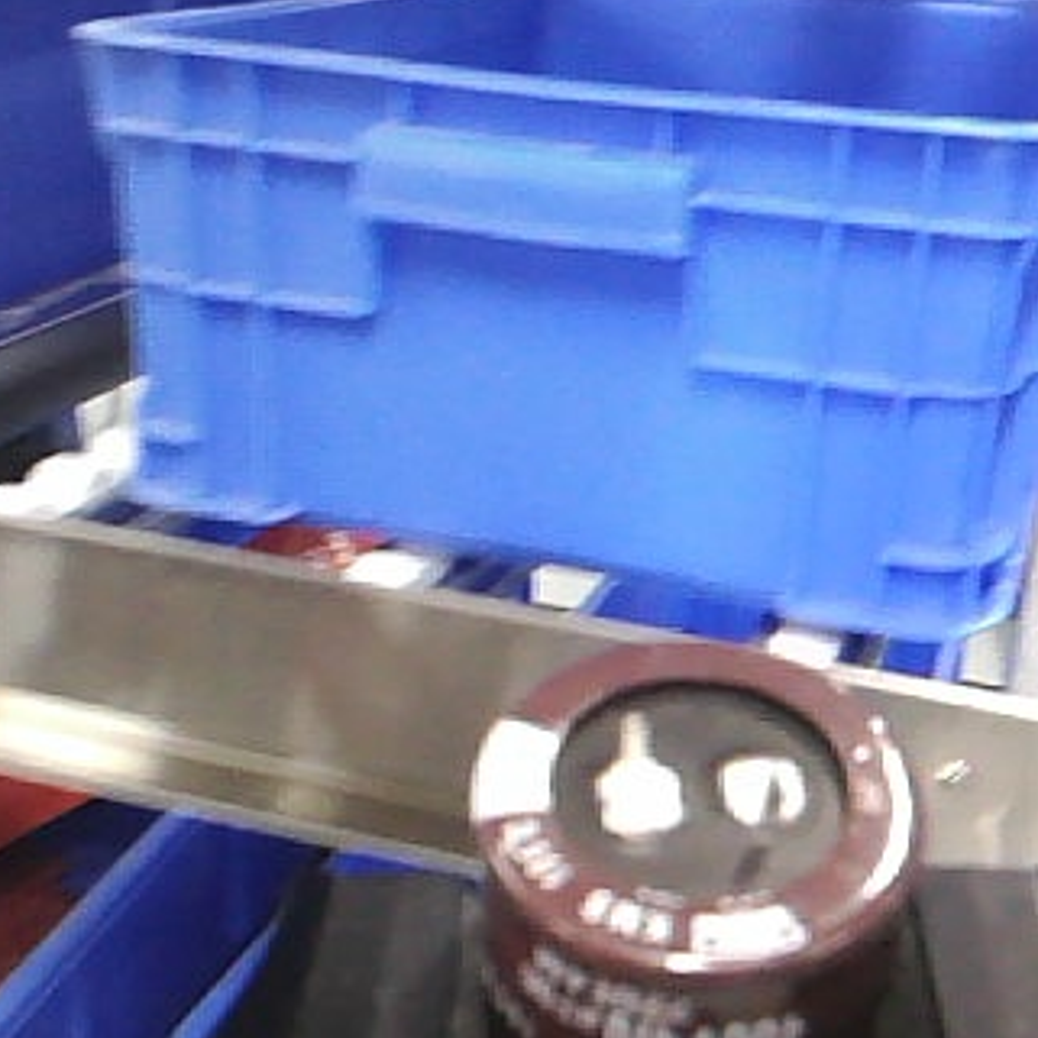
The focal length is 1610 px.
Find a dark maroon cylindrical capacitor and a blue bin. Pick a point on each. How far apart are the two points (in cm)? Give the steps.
Dark maroon cylindrical capacitor: at (693, 806), depth ~ 10.9 cm
Blue bin: at (664, 305), depth ~ 48.8 cm
Gap in the image plane ~ 9.2 cm
Depth gap = 48.8 - 10.9 = 37.9 cm
Total distance = sqrt(gap in the image plane**2 + depth gap**2) = sqrt(9.2**2 + 37.9**2) = 39.0 cm
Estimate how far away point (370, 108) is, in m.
0.486
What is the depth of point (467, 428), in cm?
53.2
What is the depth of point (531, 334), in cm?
50.5
